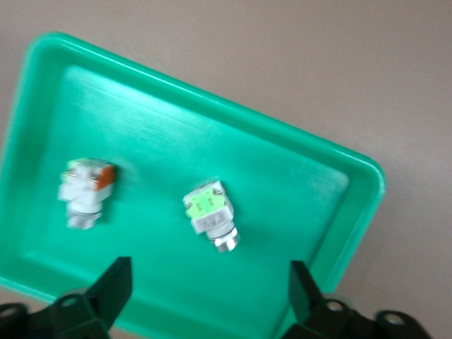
How far in the gripper's pointing direction does the green tray at [296, 205] lie beyond the fingertips? Give it in mm. -> roughly 115 mm
In the end effector's frame, where vertically is the green tray at [296, 205] compared with the gripper's line of pointing? Give it in mm. -> up 19 mm
I'm aiming for the green tray at [296, 205]: left or right from here? -> right
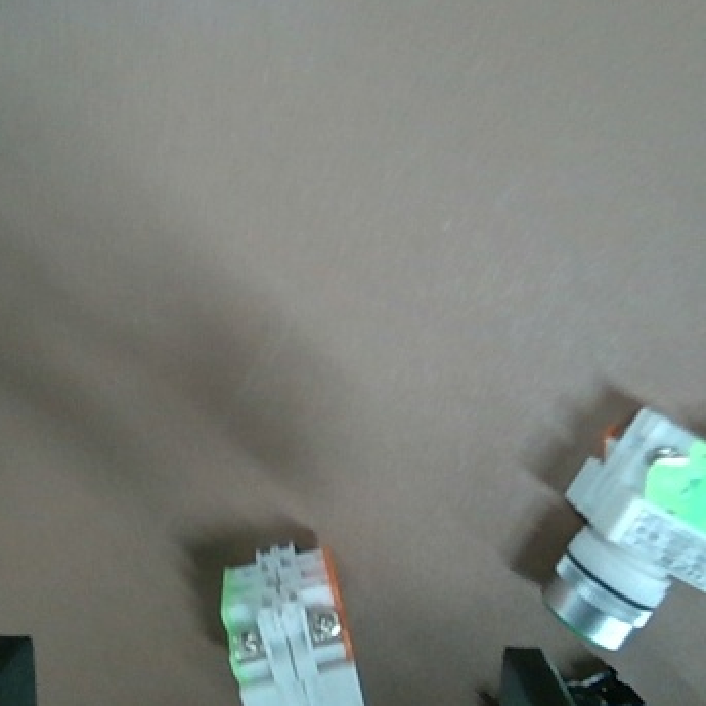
How far in the gripper's pointing direction does the orange-and-green whitish button at [291, 659] lie beyond the fingertips? Give it in mm. -> roughly 31 mm
